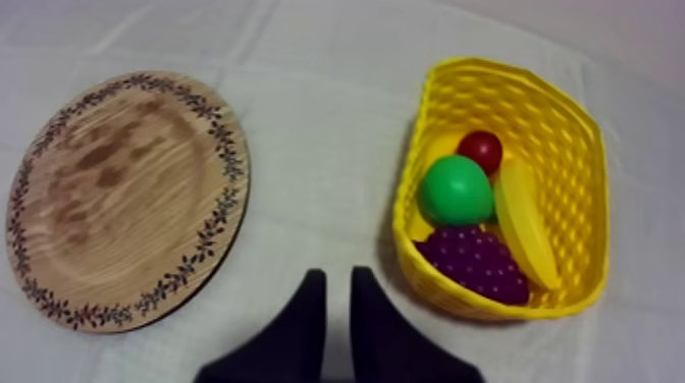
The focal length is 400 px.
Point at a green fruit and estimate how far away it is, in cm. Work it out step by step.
Location: (456, 190)
Edge pixels: (419, 193), (490, 186)
Size in the image = √((490 − 419)² + (193 − 186)²) = 71 px
Actual size ≈ 6.3 cm
Depth = focal length × actual size ÷ size in the image = 400 × 6.3 ÷ 71 = 35.5 cm
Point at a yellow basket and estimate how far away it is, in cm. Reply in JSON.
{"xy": [571, 132], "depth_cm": 33.5}
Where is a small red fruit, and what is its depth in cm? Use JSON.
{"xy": [481, 149], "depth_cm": 35.8}
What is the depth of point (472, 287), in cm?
30.2
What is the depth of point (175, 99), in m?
0.397
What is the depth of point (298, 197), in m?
0.368
